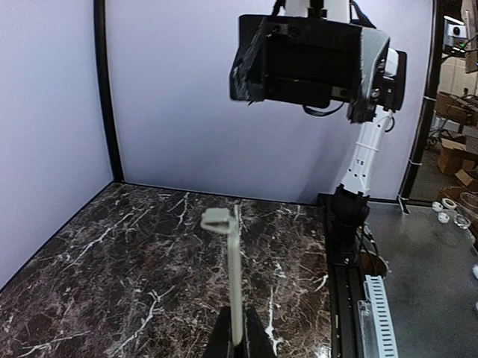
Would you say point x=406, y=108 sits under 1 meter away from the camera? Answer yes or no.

Yes

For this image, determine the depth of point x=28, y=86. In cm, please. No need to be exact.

Close to 47 centimeters.

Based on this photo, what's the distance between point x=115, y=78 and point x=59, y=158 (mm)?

About 334 millimeters.

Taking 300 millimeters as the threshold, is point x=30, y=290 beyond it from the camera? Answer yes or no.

Yes

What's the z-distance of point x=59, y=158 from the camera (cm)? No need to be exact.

Close to 62 centimeters.

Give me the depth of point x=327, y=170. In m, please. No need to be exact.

The camera is 0.76 meters from point x=327, y=170.

